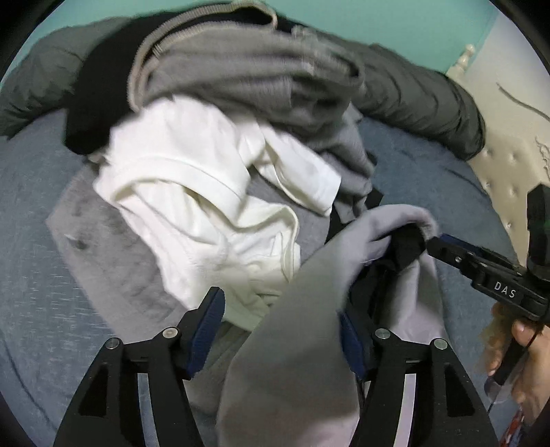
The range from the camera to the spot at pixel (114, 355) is 0.051 m.
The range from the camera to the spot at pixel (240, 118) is 0.153 m.
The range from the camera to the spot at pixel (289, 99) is 0.135 m.
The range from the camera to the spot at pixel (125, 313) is 0.140 m.
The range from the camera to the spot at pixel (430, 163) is 0.492 m.
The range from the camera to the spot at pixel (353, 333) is 0.075 m.
